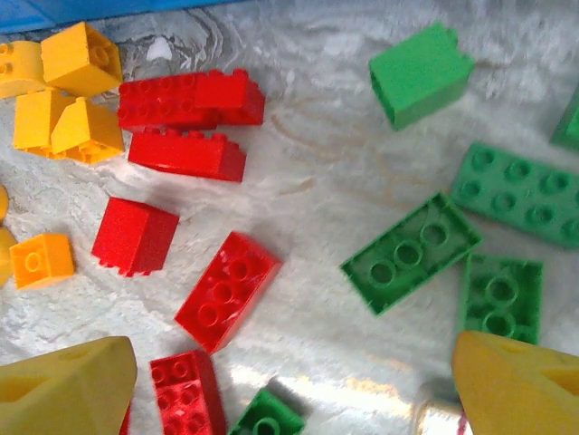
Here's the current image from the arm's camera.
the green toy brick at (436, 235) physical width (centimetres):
3
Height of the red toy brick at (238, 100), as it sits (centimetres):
3
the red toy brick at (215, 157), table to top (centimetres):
3
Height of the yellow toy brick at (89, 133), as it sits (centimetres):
3
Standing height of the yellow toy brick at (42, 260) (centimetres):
2
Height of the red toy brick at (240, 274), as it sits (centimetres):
2
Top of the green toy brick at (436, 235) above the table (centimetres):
2
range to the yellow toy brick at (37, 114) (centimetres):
24
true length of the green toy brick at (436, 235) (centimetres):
6
